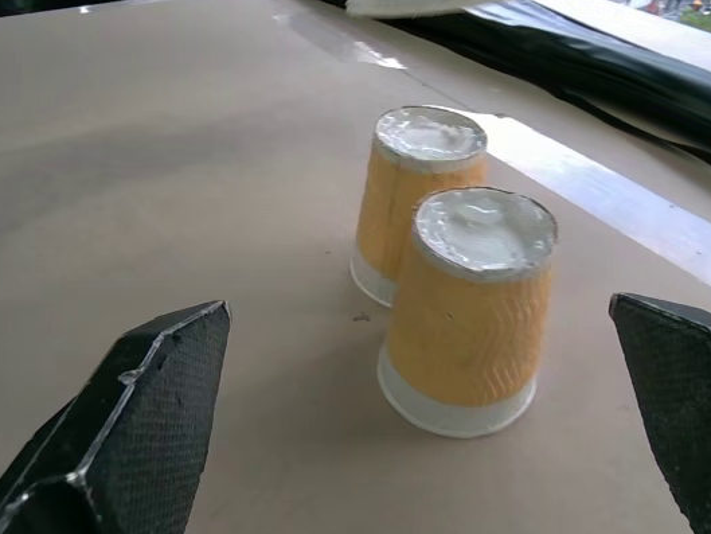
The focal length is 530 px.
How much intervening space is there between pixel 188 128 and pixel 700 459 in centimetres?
39.9

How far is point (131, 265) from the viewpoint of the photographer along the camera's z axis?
0.297 metres

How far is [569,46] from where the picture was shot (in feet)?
1.451

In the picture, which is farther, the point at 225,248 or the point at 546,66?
the point at 546,66

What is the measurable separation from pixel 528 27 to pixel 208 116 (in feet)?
0.961

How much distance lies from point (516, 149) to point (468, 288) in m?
0.248

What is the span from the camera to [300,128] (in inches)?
16.07

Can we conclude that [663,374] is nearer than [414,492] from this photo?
Yes

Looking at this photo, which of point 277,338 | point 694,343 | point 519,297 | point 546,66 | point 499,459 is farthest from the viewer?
point 546,66

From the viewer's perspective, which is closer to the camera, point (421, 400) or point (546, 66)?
point (421, 400)

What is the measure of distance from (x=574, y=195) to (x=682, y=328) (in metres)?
0.293

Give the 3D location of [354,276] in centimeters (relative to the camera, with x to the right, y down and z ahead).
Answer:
(-0.1, 0.5, 29.2)

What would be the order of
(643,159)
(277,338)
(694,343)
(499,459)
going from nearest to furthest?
(694,343) < (499,459) < (277,338) < (643,159)

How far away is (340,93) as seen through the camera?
1.489ft

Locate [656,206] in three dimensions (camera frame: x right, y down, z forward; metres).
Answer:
(0.199, -0.040, 0.341)

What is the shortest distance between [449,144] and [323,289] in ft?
0.336

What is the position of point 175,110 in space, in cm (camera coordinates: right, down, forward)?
(-14.5, -12.6, 42.6)

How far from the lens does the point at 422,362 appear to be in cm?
20.9

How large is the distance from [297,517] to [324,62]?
41.8 centimetres

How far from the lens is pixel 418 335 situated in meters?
0.204

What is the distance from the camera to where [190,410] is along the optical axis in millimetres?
83

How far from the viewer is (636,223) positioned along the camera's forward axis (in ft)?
1.068

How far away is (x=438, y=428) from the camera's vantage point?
222mm
